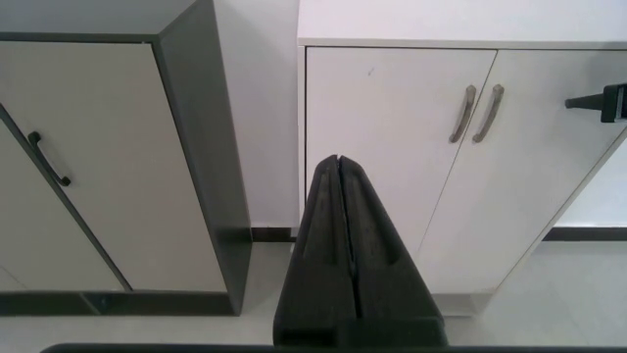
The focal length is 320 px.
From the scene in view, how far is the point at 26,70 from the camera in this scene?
37.0cm

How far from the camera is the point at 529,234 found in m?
0.58

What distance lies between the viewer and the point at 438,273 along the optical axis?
0.67 metres

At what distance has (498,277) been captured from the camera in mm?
675

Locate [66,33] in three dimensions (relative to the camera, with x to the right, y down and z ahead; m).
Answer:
(-0.276, -0.164, 0.353)

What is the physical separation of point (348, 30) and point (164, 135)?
0.28 metres

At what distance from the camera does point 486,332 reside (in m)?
0.78

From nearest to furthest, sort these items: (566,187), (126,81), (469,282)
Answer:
(126,81)
(566,187)
(469,282)

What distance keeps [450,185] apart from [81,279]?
73.7 cm

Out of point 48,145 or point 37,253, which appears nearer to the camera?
point 48,145

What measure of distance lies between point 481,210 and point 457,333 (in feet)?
1.33

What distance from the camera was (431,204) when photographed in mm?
524

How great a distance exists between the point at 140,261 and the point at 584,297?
1097 mm

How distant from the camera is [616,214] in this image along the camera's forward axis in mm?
924

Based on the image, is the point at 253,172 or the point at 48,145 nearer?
the point at 48,145

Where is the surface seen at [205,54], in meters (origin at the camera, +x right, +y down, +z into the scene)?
(-0.172, -0.202, 0.508)

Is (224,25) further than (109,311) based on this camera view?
No

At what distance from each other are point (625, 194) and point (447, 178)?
0.76 metres

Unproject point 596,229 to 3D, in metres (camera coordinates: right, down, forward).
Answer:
(0.867, 0.151, 0.967)

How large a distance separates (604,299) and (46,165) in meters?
1.27

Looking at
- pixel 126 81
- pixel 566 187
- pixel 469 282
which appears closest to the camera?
pixel 126 81

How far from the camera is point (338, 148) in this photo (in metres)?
0.45

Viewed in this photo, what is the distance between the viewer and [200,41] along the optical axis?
0.48 m
